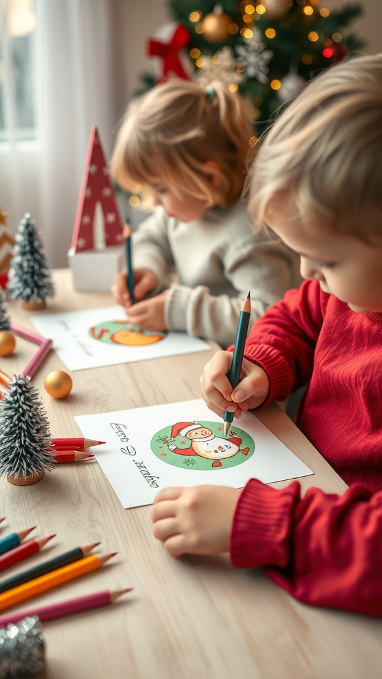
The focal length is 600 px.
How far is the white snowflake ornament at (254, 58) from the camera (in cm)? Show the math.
Edges: (254, 26), (265, 83)
True size parallel to the image plane ~ 17.1 cm
Size in the image = sqrt((265 - 254)**2 + (83 - 26)**2) = 58 px
Depth = focal length * true size / size in the image = 600 * 17.1 / 58 = 176.9 cm
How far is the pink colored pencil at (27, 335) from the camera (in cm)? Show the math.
Edges: (10, 326), (44, 341)
True size parallel to the image plane ~ 5.9 cm
Size in the image = sqrt((44 - 10)**2 + (341 - 326)**2) = 37 px
Depth = focal length * true size / size in the image = 600 * 5.9 / 37 = 95.7 cm
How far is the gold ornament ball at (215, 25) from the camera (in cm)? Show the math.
Edges: (202, 22), (232, 22)
True size parallel to the image plane ~ 8.9 cm
Size in the image = 232 - 202 = 30 px
Depth = focal length * true size / size in the image = 600 * 8.9 / 30 = 178.0 cm
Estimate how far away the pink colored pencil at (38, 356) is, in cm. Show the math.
Edges: (50, 339), (25, 376)
True size parallel to the image plane ~ 6.6 cm
Size in the image = sqrt((50 - 25)**2 + (376 - 339)**2) = 45 px
Depth = focal length * true size / size in the image = 600 * 6.6 / 45 = 88.0 cm
